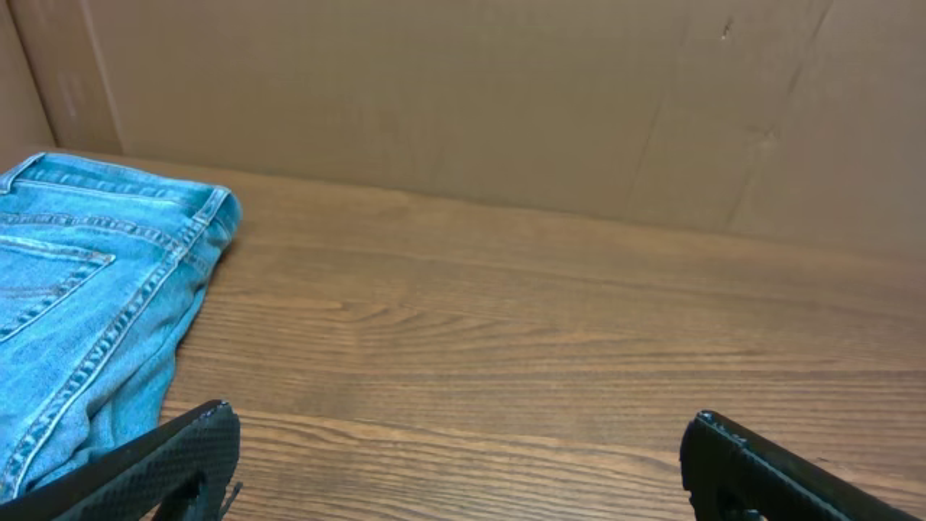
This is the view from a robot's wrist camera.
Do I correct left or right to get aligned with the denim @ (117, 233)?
left

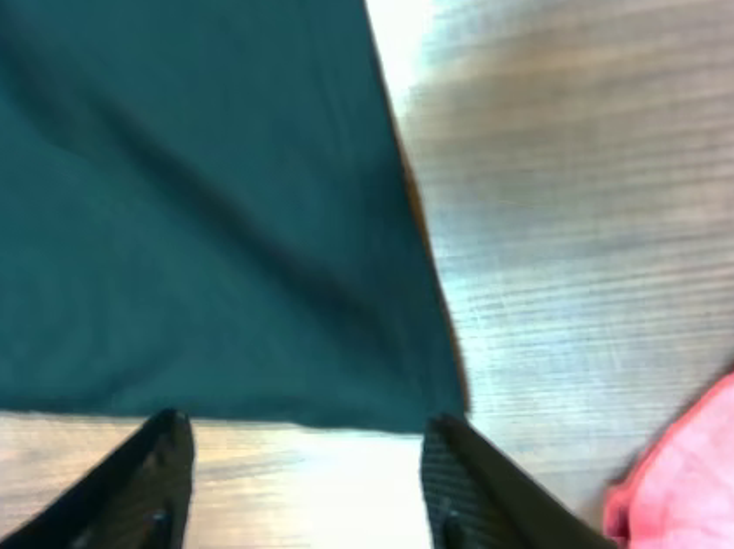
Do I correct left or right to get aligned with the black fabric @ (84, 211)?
left

